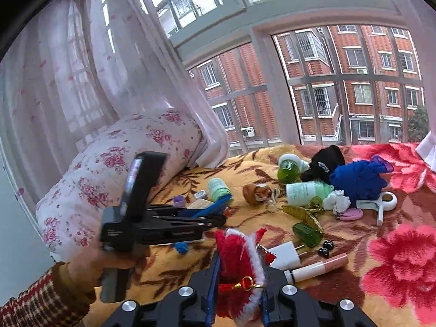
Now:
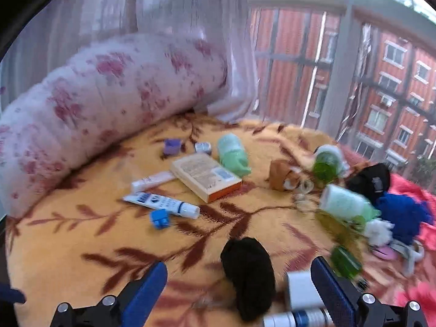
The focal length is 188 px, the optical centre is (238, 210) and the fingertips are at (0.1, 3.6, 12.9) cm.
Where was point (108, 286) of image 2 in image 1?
[156, 294]
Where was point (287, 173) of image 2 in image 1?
[254, 190]
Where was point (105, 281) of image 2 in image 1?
[153, 293]
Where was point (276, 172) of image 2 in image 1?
[248, 192]
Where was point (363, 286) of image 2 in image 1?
[329, 247]
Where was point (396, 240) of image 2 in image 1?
[359, 201]
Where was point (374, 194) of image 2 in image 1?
[326, 174]
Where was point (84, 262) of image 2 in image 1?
[139, 287]
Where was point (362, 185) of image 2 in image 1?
[316, 172]
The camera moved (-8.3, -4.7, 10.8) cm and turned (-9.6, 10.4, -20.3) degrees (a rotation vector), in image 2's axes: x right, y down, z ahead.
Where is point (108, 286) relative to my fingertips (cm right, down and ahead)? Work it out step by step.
Match in image 1: (156, 294)
Lens distortion: too large to triangulate
Estimated depth ≈ 15.1 cm
Right of the camera ≈ -13.8 cm
Down from the camera ≈ 8.1 cm
Offset = (right, down, depth) - fingertips = (-13.8, 8.1, 15.1) - (0.1, 3.6, 12.9) = (-13.9, 4.5, 2.2) cm
If I closed now, would that point be between the fingertips? no
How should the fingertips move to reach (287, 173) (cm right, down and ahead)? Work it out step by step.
Match in image 1: (254, 190)
Lens distortion: small
Without the rotation = (254, 190) rotated by (9.6, -10.4, 20.3) degrees = (232, 159)
Parallax in x = 232 - 287 = -55 px
Pixels from centre = 232 - 238 = -6 px
Depth = (focal length × move right - pixels from centre × move ahead) / parallax = (188 × (-8.3) - (-6) × 10.8) / (-55) = (-1560.4 - (-64.8)) / (-55) = -1495.6 / (-55) = 27.2 cm
Right of the camera ≈ 7.4 cm
Down from the camera ≈ -5.6 cm
Offset = (right, down, depth) - fingertips = (7.4, -5.6, 27.2) - (0.1, 3.6, 12.9) = (7.3, -9.2, 14.3) cm
If I closed now, would that point be between the fingertips? no
